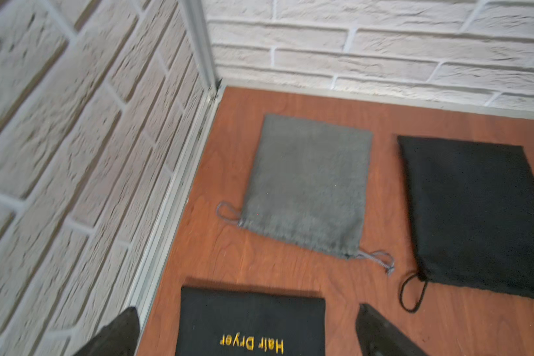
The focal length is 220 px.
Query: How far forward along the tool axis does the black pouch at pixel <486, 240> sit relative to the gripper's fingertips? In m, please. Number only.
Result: 0.198
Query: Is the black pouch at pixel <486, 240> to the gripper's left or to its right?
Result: right
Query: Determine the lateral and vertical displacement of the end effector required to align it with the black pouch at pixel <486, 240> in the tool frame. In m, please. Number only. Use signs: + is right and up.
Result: (0.357, -0.127)
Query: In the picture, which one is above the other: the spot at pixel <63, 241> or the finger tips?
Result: the spot at pixel <63, 241>
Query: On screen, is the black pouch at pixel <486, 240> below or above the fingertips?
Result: above
